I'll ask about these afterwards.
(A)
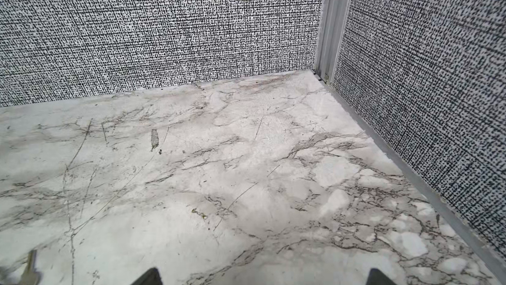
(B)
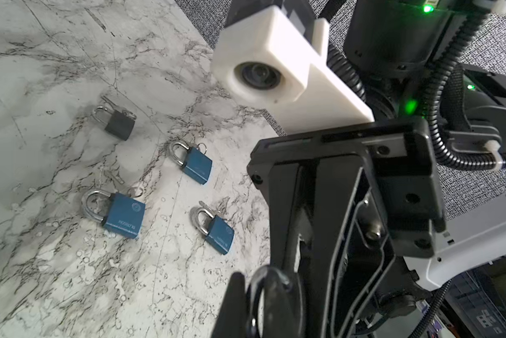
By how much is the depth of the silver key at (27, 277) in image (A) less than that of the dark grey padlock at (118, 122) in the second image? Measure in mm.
189mm

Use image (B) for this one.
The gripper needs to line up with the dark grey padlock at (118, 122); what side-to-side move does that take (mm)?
164mm to the left

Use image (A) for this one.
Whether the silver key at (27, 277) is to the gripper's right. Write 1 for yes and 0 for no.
0

